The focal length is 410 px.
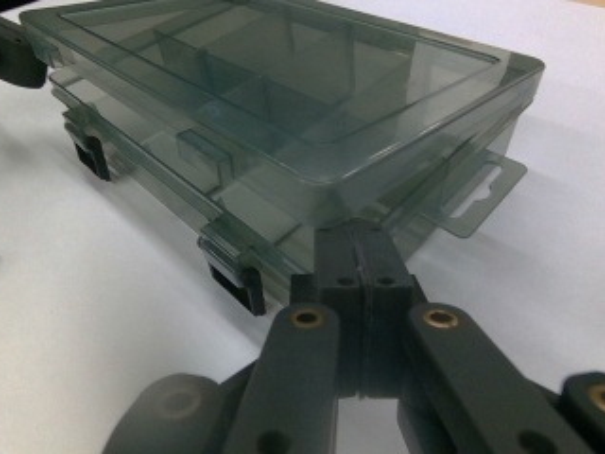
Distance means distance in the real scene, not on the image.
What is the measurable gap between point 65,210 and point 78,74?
66mm

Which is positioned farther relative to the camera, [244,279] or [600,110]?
[600,110]

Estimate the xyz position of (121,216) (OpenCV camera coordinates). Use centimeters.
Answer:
(-8.5, -0.5, 19.5)

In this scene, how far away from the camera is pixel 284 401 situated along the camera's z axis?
5.1 centimetres

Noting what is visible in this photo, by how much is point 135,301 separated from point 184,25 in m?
0.156

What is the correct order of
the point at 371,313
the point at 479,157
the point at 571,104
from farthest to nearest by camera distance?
1. the point at 571,104
2. the point at 479,157
3. the point at 371,313

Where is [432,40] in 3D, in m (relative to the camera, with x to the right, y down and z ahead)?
(0.059, -0.085, 0.186)

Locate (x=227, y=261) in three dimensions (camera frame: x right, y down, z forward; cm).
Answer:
(-2.2, 1.0, 12.1)

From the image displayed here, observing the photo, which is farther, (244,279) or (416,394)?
(244,279)

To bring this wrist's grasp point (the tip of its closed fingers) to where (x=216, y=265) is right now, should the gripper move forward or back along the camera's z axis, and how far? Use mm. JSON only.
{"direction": "forward", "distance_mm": 26}

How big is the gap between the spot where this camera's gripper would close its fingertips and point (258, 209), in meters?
0.027

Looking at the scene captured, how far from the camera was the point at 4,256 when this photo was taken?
0.187 m

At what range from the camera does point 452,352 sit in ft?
0.194

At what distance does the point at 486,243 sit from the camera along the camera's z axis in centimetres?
16.2

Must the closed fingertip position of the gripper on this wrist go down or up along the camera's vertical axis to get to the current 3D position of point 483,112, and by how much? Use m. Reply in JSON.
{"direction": "up", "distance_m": 0.042}

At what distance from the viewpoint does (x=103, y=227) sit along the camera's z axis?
192mm

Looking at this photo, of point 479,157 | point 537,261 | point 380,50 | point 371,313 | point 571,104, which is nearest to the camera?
point 371,313

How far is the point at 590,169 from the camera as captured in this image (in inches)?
7.16

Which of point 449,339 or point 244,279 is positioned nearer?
point 449,339

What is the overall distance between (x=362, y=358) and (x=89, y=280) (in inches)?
5.41

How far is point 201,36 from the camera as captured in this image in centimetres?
21.8

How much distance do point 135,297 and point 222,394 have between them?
0.122 metres

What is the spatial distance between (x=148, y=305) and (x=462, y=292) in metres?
0.118

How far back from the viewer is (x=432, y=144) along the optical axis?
0.110 meters

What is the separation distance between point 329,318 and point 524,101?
0.457 ft

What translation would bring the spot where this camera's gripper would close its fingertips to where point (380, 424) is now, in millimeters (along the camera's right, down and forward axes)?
(12, 53, 10)

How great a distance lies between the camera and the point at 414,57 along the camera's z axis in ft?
0.593
